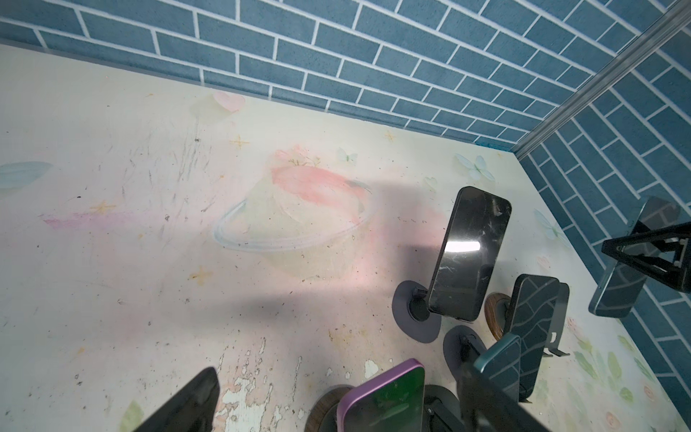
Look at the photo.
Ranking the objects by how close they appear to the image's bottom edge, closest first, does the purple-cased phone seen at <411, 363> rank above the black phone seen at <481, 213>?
yes
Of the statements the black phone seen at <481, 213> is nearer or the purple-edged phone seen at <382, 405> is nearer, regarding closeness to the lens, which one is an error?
the black phone is nearer
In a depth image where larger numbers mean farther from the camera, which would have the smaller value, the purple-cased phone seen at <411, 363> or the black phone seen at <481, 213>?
the purple-cased phone
